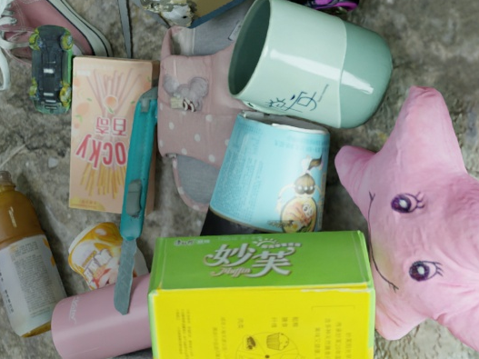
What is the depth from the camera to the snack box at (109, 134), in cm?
84.5
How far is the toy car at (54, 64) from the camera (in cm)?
84.8
